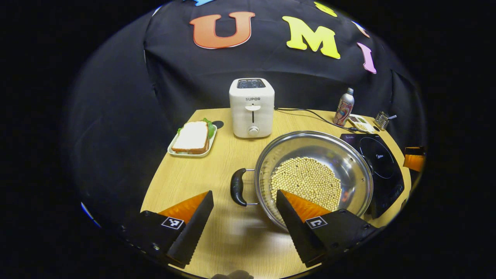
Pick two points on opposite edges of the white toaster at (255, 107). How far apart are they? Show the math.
True span ~ 11.1 cm
Edge pixels: (231, 108), (274, 107)
Apparent span = sqrt((274 - 231)**2 + (108 - 107)**2) = 43 px
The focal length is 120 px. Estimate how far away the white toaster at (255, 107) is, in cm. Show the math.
Depth = focal length * true span / apparent span = 120 * 11.1 / 43 = 31.0 cm
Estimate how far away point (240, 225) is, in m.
0.185
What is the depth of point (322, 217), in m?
0.067
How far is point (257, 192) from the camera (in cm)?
17.1
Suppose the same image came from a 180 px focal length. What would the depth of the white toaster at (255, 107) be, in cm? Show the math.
Depth = focal length * true span / apparent span = 180 * 11.1 / 43 = 46.5 cm
